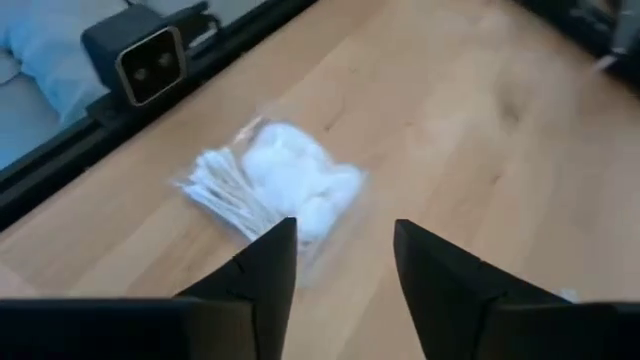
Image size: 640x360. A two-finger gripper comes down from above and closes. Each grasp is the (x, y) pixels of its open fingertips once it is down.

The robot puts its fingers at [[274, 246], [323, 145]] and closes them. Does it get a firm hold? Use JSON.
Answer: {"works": true}

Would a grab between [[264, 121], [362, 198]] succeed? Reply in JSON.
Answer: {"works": true}

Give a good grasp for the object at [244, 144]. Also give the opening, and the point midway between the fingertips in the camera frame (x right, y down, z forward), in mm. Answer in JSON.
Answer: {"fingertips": [[281, 250], [334, 154]], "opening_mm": 82, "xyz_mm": [-6, 14, 221]}

